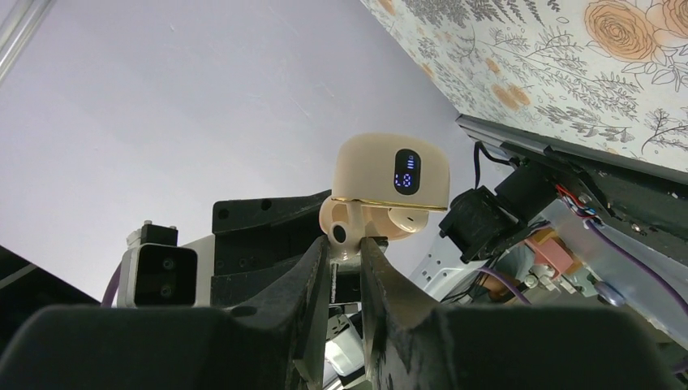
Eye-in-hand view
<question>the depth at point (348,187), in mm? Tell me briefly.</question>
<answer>Looks like 141 millimetres.</answer>
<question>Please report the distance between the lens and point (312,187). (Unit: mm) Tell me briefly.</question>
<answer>About 787 millimetres from the camera.</answer>
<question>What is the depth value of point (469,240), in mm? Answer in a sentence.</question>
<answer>I'd say 457 millimetres.</answer>
